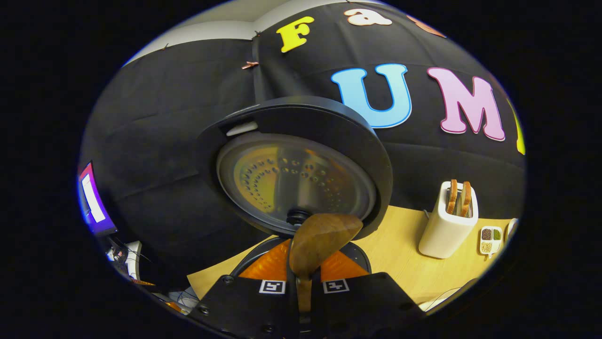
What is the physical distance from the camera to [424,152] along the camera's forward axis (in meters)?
0.413

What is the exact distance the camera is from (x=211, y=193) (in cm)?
87.4

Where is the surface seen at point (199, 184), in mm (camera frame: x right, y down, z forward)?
(-651, 81, 801)

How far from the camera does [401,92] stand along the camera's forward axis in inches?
14.97

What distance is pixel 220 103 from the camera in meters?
0.878

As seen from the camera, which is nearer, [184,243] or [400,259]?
[400,259]

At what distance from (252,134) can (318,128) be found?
0.055 m

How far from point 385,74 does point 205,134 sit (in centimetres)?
60.9

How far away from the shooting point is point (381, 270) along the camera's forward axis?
0.284 metres

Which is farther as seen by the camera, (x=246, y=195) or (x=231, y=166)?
(x=246, y=195)

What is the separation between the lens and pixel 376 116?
483 millimetres

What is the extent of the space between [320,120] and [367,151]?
0.038 meters

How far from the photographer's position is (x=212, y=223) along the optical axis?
853mm

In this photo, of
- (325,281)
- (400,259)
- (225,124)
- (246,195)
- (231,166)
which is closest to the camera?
(325,281)

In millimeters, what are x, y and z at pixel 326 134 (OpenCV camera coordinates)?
(16, -27, 93)

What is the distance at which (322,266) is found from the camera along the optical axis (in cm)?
8.3

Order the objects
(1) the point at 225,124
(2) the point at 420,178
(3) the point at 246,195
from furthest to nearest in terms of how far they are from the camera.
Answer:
(2) the point at 420,178, (3) the point at 246,195, (1) the point at 225,124

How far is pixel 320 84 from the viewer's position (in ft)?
1.862

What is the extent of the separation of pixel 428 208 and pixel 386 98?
1.765ft

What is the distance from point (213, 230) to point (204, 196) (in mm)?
280

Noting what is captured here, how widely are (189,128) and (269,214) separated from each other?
0.910m

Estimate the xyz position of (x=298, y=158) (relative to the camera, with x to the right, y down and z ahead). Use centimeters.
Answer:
(-0.3, -1.4, 13.0)

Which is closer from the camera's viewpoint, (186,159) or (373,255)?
(373,255)
